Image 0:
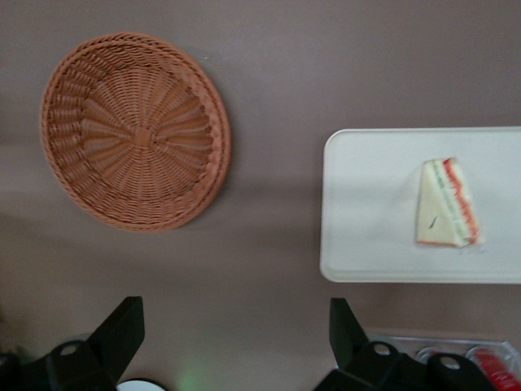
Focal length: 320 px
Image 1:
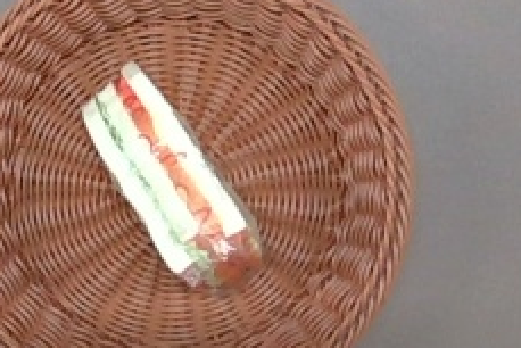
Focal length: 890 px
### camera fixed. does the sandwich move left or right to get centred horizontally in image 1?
right

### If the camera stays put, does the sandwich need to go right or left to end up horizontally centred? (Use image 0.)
left

